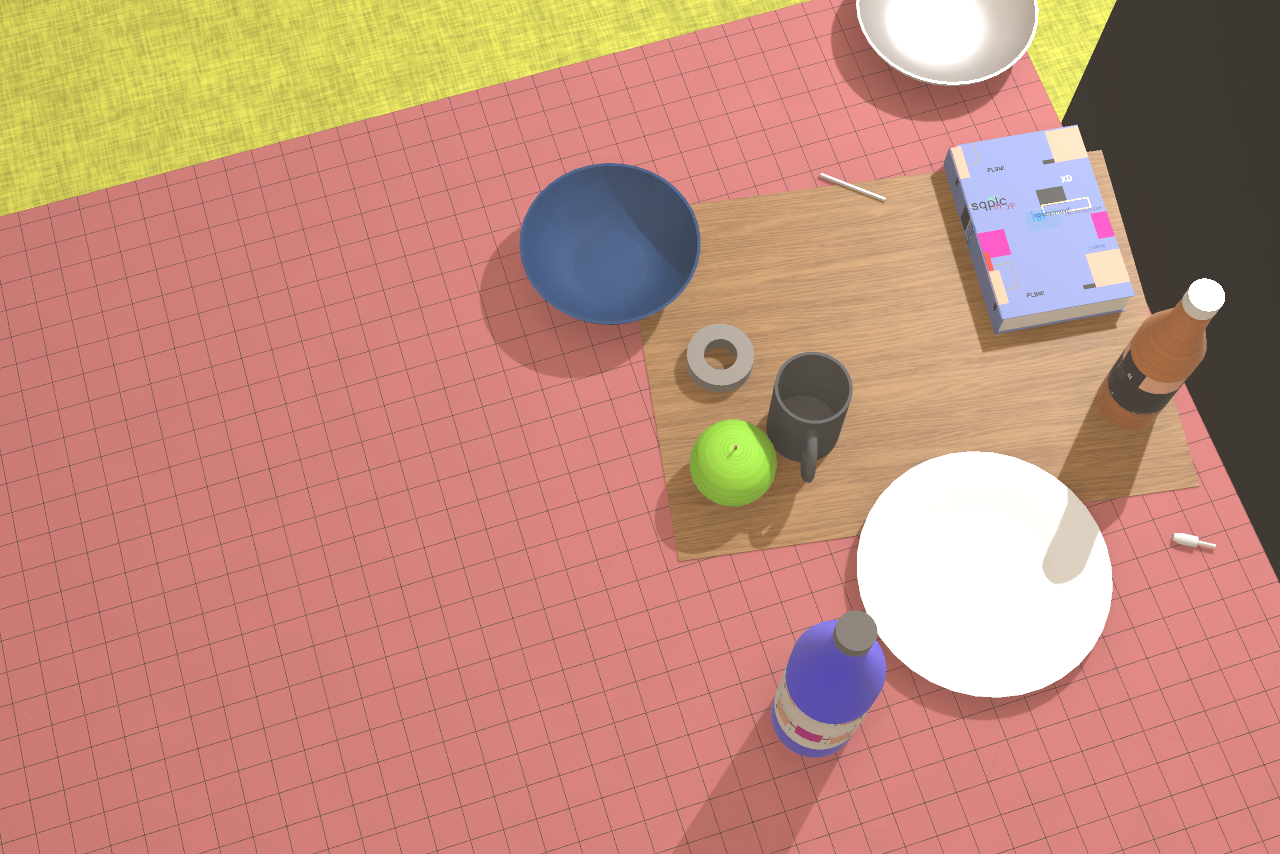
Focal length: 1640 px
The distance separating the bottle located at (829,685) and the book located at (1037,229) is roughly 0.58 m.
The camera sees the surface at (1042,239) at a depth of 1.59 m.
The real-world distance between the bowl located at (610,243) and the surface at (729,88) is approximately 0.22 m.
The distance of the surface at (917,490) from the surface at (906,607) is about 0.11 m.
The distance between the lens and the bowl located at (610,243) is 1.62 m.
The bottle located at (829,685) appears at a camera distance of 1.25 m.
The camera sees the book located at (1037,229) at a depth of 1.60 m.
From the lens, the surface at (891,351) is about 1.59 m away.
